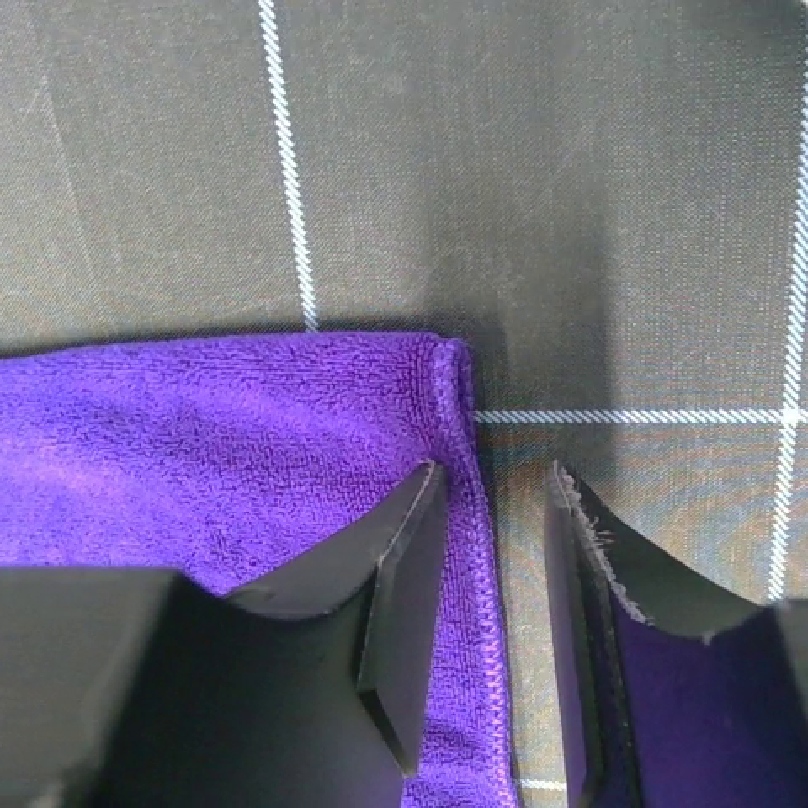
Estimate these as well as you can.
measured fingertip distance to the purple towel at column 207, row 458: 70 millimeters
